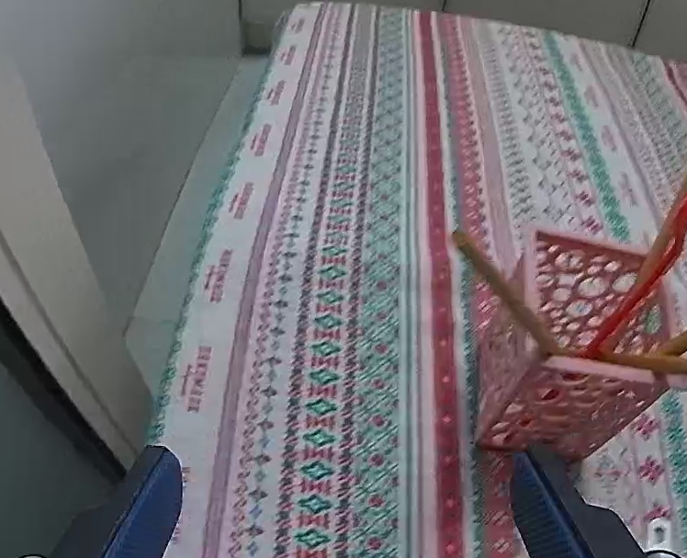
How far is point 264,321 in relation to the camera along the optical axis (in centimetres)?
32.9

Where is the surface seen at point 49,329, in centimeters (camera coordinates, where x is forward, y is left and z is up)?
(27.3, 15.8, -2.5)

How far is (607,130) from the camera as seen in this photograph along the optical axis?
1.620 feet

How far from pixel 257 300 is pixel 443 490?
0.155m

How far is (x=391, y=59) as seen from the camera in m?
0.534

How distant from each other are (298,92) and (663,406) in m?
0.390

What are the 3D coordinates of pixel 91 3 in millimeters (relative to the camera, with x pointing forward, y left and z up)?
(481, 254, 281)

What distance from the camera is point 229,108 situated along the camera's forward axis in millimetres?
1025

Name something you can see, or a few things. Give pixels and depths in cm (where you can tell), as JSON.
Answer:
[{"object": "red plastic utensil", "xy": [680, 238]}, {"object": "patterned tablecloth", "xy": [329, 350], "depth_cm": 32.0}, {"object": "pink perforated utensil holder", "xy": [560, 350], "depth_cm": 20.9}]

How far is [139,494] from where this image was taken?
91mm

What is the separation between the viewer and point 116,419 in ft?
1.213

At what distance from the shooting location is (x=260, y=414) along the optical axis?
293 mm

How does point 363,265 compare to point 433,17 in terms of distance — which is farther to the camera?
point 433,17

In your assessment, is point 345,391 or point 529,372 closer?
point 529,372

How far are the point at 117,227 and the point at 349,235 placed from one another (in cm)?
38.8

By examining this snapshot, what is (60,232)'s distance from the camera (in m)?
0.282

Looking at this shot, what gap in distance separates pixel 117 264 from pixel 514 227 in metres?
0.478

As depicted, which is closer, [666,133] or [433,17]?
[666,133]
